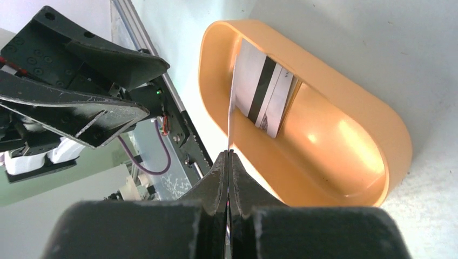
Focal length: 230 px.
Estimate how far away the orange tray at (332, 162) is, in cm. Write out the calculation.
Physical size ≈ 10.3 cm
Opposite edges: (259, 172), (329, 67)
Size in the image = √((329 - 259)² + (172 - 67)²) = 126 px
Depth = focal length · physical size / size in the image = 230 · 10.3 / 126 = 18.8 cm
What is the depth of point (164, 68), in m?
0.222
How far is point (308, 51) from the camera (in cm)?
18.0
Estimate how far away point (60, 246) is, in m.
0.029
